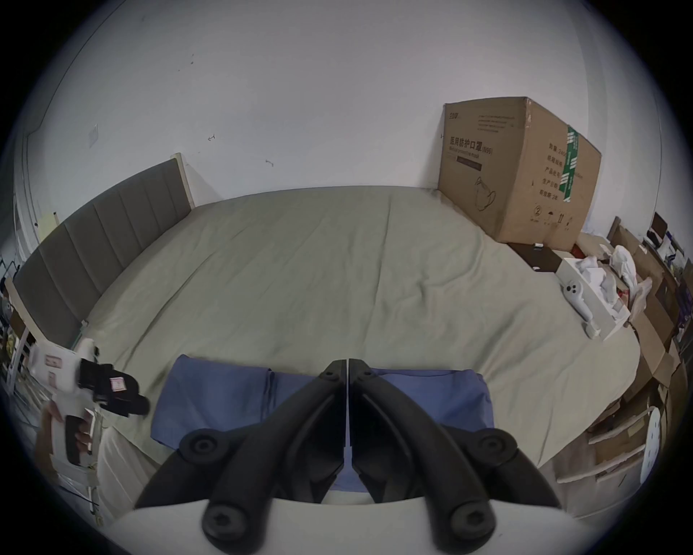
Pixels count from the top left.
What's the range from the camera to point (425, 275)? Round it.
43 cm
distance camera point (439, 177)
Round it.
98 cm
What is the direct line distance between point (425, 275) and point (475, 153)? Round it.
61 cm
